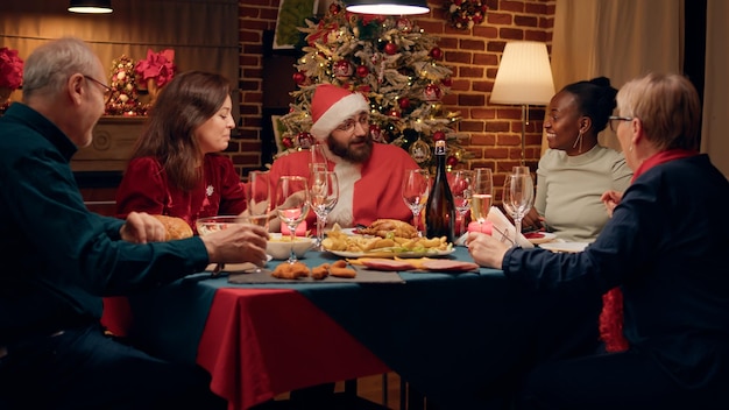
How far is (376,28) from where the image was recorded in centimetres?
553

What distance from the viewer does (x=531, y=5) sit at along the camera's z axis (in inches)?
267

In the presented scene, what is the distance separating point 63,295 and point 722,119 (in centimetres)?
429

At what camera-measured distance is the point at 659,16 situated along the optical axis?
19.2 feet

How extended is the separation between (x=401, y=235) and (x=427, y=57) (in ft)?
10.2

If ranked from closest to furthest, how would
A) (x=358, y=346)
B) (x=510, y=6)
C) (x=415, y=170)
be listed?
(x=358, y=346), (x=415, y=170), (x=510, y=6)

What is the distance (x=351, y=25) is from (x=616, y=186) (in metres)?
2.36

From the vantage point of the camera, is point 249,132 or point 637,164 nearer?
point 637,164

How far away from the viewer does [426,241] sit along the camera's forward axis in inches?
105

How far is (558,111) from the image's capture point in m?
3.92

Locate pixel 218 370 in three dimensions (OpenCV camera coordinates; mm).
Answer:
(-329, 373, 2068)

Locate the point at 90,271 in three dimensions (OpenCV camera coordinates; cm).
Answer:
(-62, 15, 209)

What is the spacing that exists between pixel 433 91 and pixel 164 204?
2.79m

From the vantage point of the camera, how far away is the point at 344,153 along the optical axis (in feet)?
14.4

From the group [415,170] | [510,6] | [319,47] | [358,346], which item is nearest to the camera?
[358,346]

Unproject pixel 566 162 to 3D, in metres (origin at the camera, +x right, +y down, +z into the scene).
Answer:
(0.87, -0.18, 3.94)

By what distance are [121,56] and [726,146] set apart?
3.96 meters

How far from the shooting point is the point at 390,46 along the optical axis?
18.1ft

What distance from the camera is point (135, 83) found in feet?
20.8

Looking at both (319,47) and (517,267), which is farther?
(319,47)

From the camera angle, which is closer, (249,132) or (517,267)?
(517,267)

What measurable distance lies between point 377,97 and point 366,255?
9.95 feet

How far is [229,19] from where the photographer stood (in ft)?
21.0
